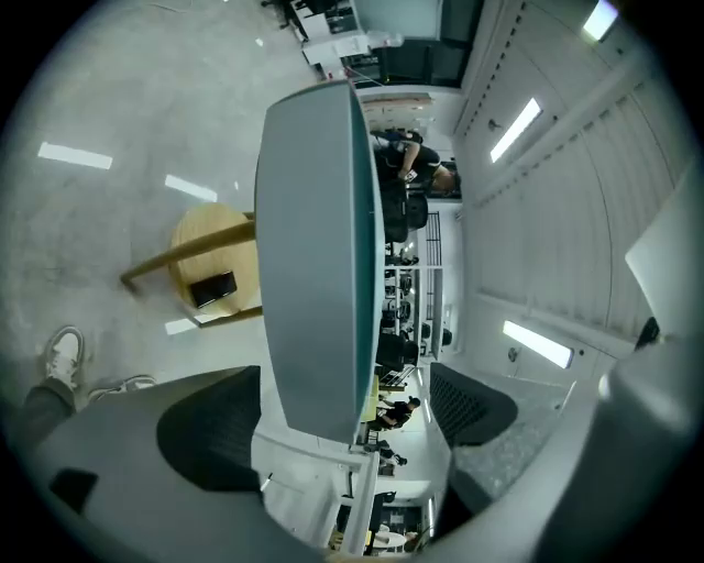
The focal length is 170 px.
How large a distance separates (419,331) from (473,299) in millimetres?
1577

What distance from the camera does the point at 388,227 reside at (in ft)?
4.349

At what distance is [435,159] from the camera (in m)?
1.328

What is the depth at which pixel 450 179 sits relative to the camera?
146.7 cm

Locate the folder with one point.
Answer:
(312,254)

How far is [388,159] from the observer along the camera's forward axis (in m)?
1.341

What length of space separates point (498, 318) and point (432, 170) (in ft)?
9.035

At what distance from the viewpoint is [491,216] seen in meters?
2.567

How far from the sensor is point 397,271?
2.936m

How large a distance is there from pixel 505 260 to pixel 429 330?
191.6 cm

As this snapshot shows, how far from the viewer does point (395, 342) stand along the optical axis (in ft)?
5.947

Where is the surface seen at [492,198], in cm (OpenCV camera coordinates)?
(266.1, -164.3, 243.0)

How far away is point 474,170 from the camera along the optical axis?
276.3 centimetres

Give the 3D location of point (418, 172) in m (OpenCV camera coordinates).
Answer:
(0.653, -1.122, 1.419)
